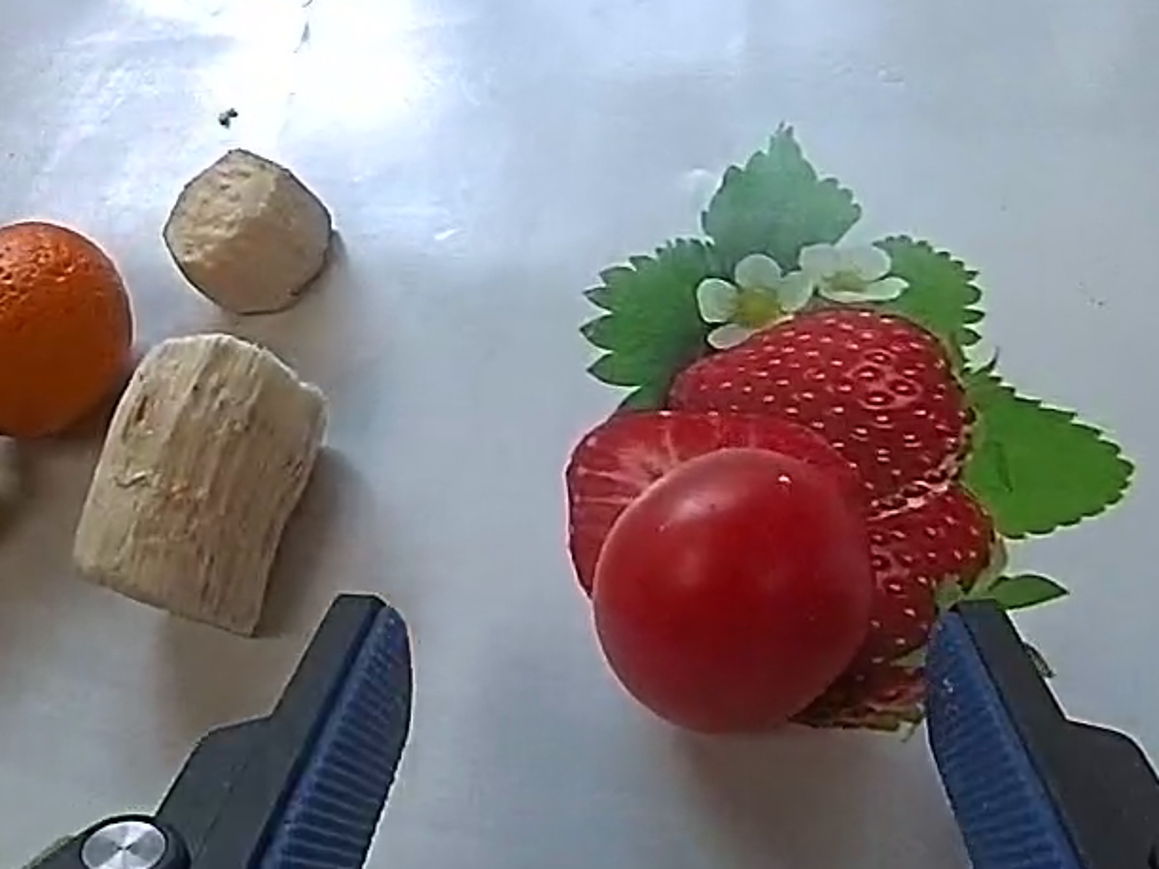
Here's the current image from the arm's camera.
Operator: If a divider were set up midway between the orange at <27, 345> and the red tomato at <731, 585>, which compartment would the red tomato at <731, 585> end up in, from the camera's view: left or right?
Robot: right
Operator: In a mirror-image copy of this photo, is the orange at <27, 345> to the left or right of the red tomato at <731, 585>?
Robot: right
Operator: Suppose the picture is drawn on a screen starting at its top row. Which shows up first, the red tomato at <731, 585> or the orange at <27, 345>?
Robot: the orange
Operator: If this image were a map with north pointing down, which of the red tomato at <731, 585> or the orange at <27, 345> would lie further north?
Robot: the red tomato
